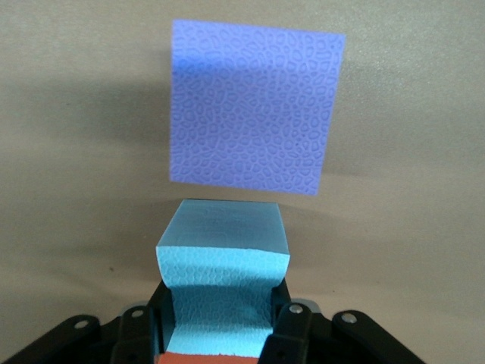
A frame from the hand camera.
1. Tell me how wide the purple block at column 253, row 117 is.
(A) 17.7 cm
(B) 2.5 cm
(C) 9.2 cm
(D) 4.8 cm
C
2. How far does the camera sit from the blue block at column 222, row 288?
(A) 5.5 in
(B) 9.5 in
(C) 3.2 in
A
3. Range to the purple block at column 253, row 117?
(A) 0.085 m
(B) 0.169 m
B
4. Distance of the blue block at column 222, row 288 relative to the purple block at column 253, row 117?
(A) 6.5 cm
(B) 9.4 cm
B
